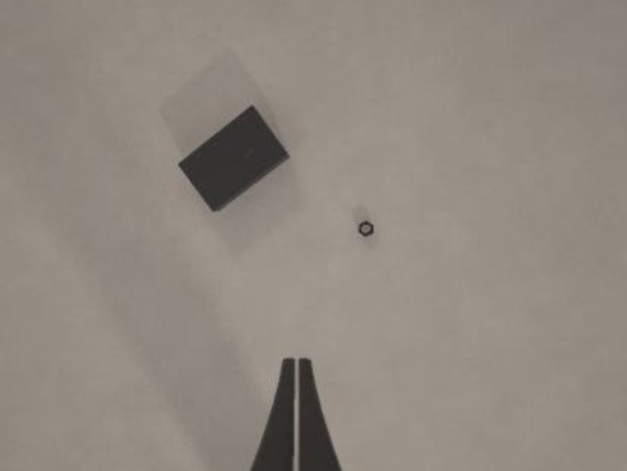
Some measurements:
point (547, 283) distance from viewpoint: 37 centimeters
lens-to-box at pixel (234, 160) distance: 34 centimeters
line length point (624, 108) to the box at pixel (234, 160): 33 centimeters
camera depth of point (535, 56): 34 centimeters
point (624, 108) distance from viewpoint: 35 centimeters
